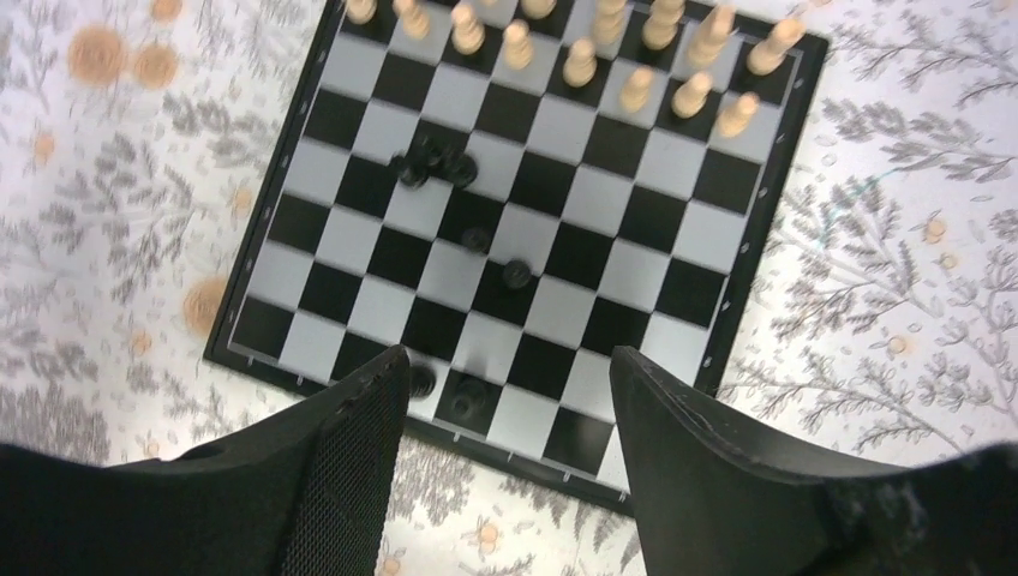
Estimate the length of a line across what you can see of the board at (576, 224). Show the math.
Physical span ~ 27.9 cm
Opposite edges: (285, 122), (749, 285)
Span in the image = sqrt((749 - 285)**2 + (285 - 122)**2) = 492 px
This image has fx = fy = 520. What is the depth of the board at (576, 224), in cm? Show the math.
Distance from the camera = focal length * physical span / span in the image = 520 * 27.9 / 492 = 29.5 cm
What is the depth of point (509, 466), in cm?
28.4
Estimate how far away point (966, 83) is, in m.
0.293
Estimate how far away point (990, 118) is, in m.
0.291
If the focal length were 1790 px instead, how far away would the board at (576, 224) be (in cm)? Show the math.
Distance from the camera = focal length * physical span / span in the image = 1790 * 27.9 / 492 = 101.5 cm
